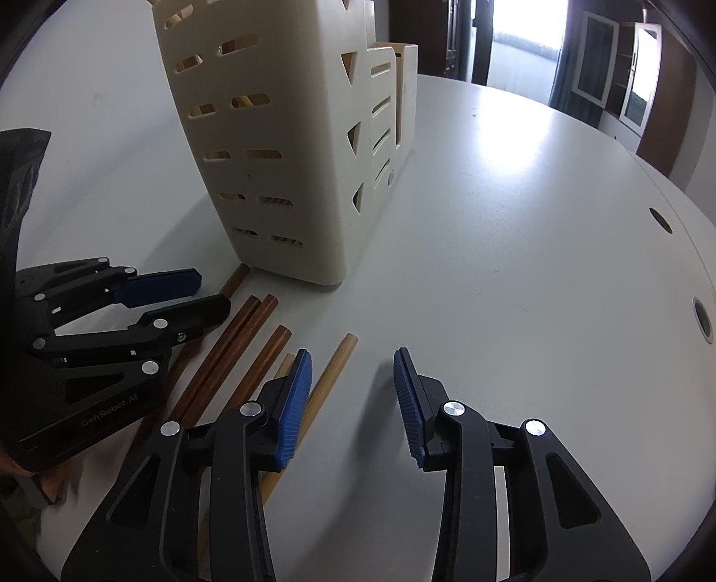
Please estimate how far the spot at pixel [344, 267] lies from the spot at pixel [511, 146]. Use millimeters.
290
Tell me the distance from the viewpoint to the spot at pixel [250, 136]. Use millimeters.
87
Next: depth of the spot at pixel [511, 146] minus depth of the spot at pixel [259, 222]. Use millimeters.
146
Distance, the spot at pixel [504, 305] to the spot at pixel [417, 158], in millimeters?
168
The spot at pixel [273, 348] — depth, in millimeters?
130
